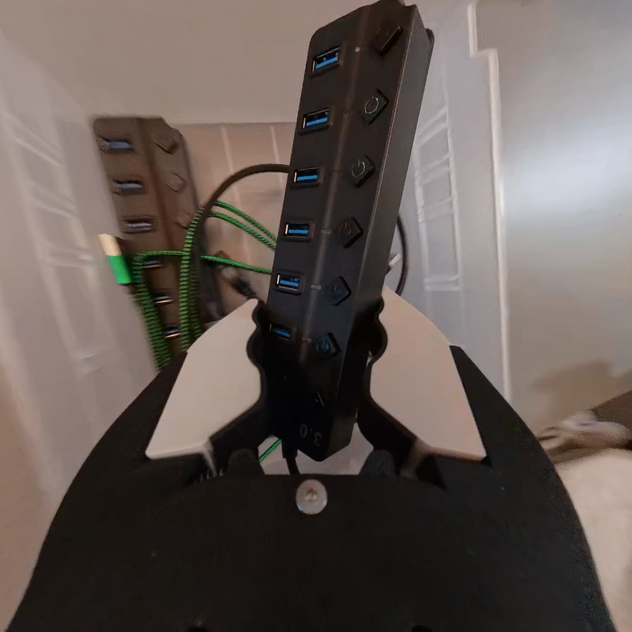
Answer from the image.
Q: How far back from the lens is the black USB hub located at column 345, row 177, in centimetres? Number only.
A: 9.9
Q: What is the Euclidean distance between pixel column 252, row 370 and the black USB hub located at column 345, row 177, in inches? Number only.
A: 3.0
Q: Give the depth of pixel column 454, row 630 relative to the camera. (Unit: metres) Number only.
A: 0.036
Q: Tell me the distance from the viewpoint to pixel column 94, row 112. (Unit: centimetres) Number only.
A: 16.4
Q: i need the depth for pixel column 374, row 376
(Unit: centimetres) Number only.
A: 8.1
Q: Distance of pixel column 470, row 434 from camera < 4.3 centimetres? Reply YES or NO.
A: NO
